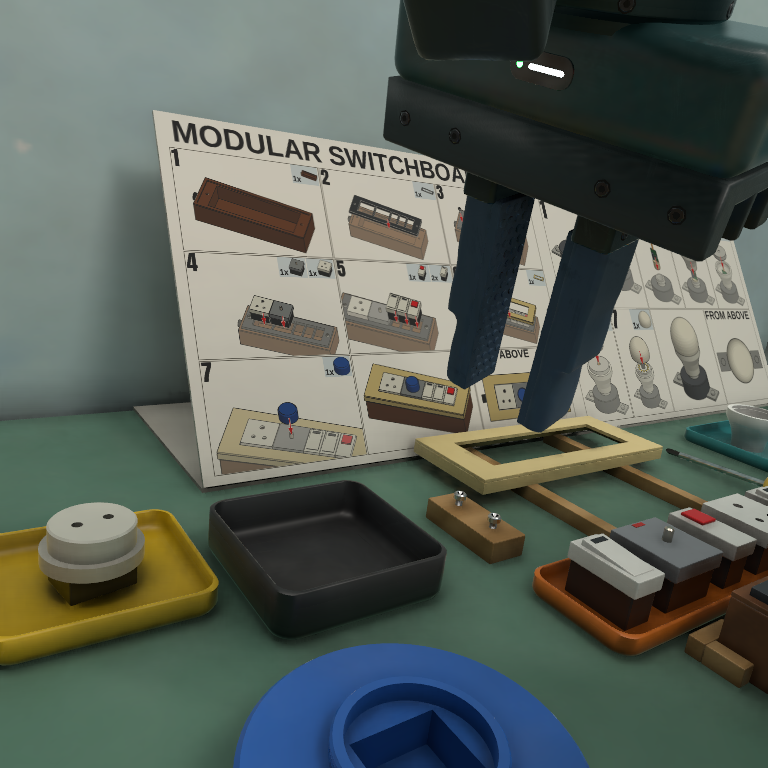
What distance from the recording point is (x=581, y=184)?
17.9 cm

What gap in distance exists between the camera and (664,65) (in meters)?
0.153

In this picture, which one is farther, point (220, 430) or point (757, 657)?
point (220, 430)

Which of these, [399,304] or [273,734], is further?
[399,304]

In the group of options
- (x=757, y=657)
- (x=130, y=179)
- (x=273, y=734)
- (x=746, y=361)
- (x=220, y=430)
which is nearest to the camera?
(x=273, y=734)

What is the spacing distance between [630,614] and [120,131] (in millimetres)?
535

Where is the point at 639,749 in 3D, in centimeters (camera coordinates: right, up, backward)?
(11.4, -16.3, -30.0)

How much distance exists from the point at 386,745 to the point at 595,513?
1.105 ft

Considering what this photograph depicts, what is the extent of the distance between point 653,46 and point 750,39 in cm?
2.0

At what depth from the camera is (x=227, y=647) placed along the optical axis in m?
0.332

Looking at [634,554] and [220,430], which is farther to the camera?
[220,430]

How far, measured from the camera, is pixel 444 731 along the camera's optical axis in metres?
0.248

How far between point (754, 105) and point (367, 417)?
1.474 feet

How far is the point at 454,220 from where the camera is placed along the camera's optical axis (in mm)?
687

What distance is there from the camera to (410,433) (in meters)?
0.596

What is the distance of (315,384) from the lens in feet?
1.820

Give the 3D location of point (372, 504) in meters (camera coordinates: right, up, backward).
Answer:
(-0.008, -0.081, -0.453)

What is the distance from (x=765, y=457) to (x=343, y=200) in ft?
1.686

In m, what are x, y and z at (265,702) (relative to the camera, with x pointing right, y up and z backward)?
(-0.043, -0.117, -0.247)

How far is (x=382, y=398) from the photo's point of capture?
58.8cm

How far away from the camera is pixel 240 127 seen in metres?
0.572

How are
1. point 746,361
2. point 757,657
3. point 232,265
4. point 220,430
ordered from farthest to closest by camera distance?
point 746,361, point 232,265, point 220,430, point 757,657

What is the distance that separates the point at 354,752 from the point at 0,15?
559mm
